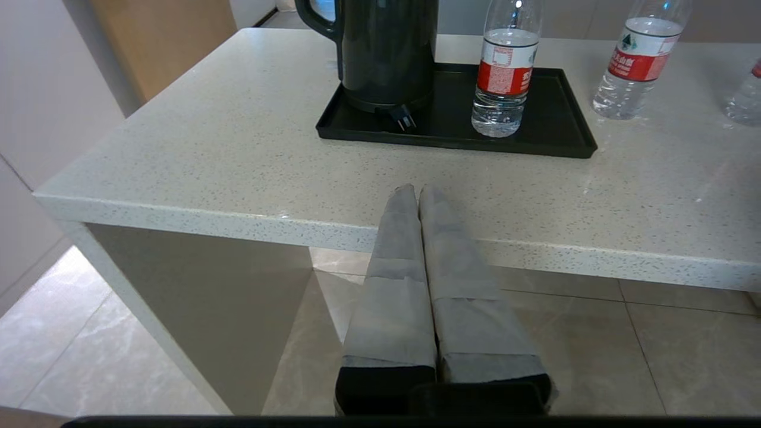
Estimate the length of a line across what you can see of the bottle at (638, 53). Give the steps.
True size ≈ 6.3 cm
Endpoints: (616, 44), (664, 65)
Size in the image = √((664 − 616)² + (65 − 44)²) = 52 px
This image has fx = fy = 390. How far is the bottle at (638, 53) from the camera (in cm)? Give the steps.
Depth = focal length × true size / size in the image = 390 × 6.3 / 52 = 47.2 cm
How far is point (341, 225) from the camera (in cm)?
39.7
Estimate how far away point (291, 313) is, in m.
1.248
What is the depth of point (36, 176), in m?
1.390
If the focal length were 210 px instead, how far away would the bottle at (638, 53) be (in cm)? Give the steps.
Depth = focal length × true size / size in the image = 210 × 6.3 / 52 = 25.4 cm
